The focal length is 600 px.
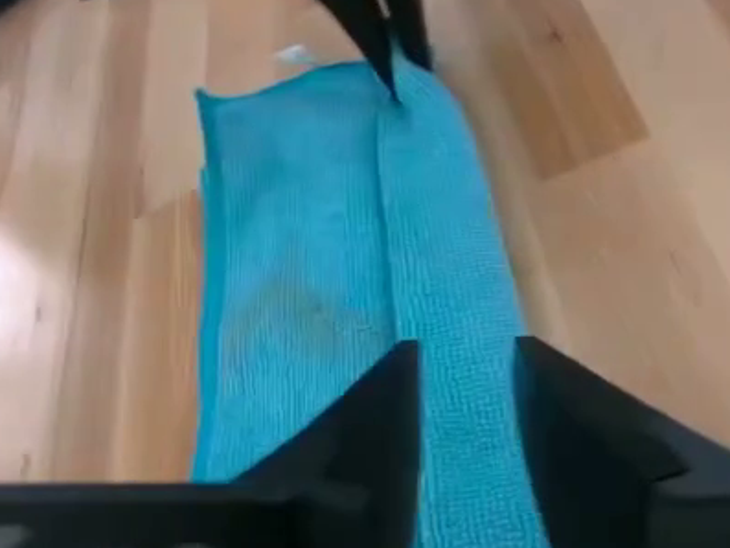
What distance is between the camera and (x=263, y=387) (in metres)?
0.201

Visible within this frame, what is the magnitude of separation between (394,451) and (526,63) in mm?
182

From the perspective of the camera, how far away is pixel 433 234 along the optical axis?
19.1 cm

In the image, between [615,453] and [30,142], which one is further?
[30,142]

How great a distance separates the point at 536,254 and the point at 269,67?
0.171 m

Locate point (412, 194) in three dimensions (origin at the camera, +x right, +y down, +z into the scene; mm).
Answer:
(17, -27, 202)

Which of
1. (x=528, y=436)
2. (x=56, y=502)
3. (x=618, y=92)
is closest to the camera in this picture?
(x=56, y=502)

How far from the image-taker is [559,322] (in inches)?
6.64

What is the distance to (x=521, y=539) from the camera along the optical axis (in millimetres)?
141

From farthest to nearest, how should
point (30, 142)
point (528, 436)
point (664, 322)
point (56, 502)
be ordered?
1. point (30, 142)
2. point (664, 322)
3. point (528, 436)
4. point (56, 502)

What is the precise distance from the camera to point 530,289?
177 mm

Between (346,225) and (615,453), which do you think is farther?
(346,225)

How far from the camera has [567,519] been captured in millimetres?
79

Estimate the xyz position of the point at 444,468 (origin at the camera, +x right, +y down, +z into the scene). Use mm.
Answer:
(21, 51, 156)

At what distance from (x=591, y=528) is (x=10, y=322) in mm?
303

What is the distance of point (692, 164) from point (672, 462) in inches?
5.42

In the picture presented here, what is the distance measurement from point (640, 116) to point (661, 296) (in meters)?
0.062

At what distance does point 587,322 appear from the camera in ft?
0.540

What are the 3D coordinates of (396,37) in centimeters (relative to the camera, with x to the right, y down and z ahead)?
(1.2, -9.0, 22.5)

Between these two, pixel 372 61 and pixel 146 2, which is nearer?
pixel 372 61

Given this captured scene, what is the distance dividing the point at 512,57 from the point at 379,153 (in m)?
0.062

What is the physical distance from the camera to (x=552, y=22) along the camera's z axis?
8.49 inches

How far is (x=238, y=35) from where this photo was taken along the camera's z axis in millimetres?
310
